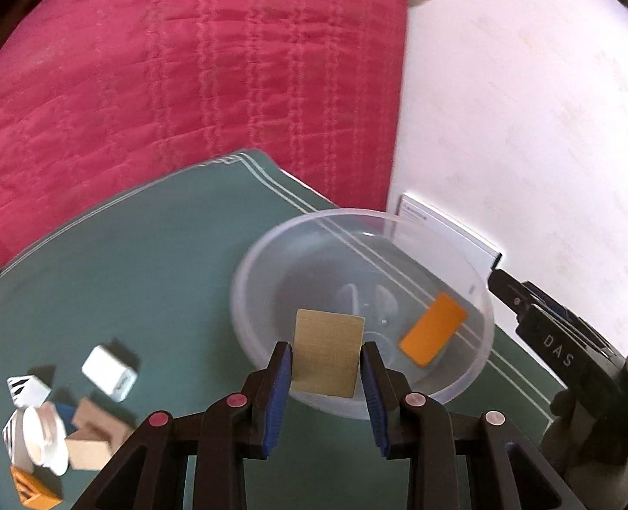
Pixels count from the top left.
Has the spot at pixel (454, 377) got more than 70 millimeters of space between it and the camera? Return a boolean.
True

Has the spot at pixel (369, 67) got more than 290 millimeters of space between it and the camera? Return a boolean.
True

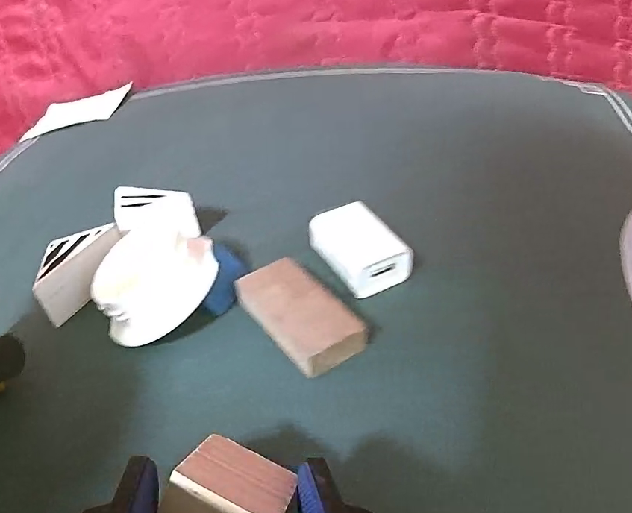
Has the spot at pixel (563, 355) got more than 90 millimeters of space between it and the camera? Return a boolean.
True

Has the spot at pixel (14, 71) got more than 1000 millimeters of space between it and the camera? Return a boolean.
False

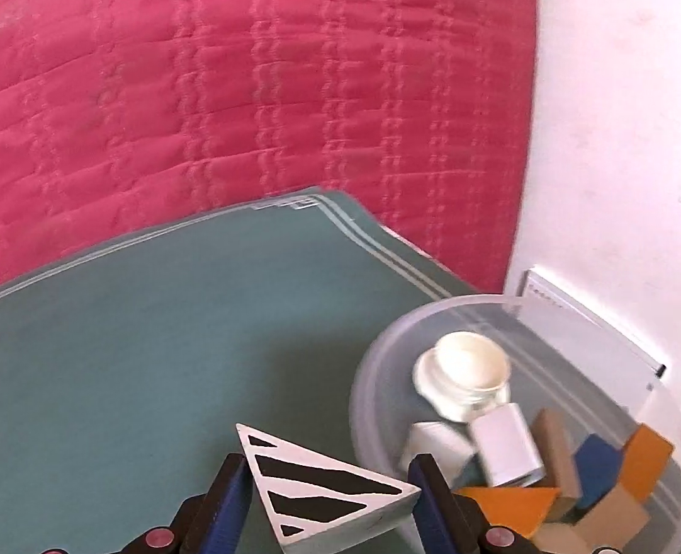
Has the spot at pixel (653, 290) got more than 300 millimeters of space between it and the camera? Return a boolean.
True

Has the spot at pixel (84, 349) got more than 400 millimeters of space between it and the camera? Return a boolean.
False

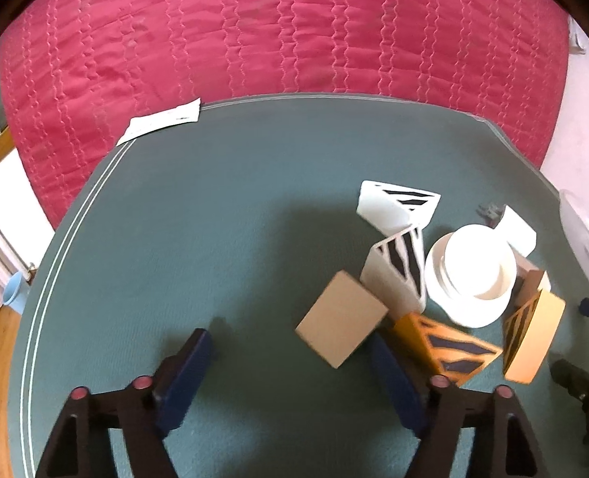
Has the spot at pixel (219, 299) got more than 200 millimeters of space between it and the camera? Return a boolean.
False

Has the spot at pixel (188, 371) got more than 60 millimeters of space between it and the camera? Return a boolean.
True

